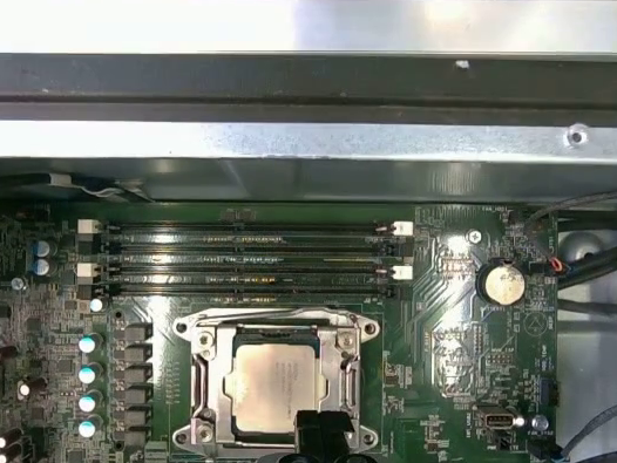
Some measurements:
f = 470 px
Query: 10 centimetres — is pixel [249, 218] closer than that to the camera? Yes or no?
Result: No
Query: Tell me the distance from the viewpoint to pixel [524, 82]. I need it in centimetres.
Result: Approx. 8.7 centimetres
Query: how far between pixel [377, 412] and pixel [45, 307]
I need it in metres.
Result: Approx. 0.178 metres
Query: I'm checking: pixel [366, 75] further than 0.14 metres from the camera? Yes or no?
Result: No
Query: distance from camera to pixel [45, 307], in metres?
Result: Approx. 0.229 metres
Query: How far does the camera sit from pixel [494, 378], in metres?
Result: Approx. 0.238 metres
